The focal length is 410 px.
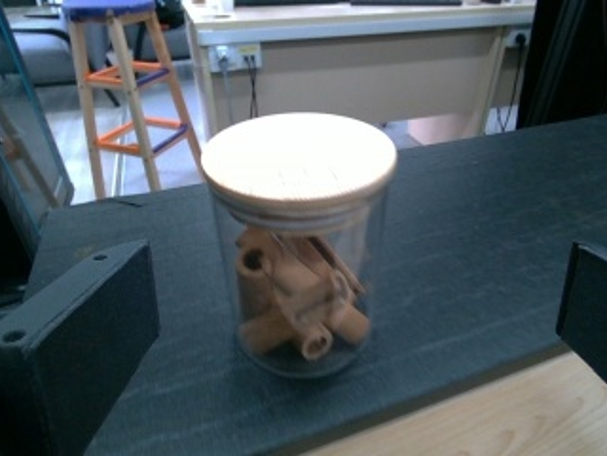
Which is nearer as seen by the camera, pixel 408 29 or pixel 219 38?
pixel 219 38

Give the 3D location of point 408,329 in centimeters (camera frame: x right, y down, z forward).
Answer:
(5.2, 5.0, 20.3)

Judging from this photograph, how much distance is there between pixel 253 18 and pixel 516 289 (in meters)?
1.36

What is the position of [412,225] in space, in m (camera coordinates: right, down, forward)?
(0.074, -0.002, 0.277)

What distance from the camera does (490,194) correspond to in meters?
0.31

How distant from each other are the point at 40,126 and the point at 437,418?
65.80 inches

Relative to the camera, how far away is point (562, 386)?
391 mm

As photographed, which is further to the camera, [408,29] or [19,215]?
[408,29]

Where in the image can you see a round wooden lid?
(298, 158)

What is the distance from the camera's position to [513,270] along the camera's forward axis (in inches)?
9.30

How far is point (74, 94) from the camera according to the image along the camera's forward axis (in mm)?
2946

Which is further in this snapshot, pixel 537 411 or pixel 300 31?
pixel 300 31

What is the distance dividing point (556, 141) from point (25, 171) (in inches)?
57.99

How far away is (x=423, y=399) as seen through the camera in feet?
0.58

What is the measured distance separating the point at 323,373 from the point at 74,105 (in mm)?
3113

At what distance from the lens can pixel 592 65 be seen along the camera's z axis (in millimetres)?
1273

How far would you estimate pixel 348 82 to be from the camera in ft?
4.97

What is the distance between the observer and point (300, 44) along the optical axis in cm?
138.0
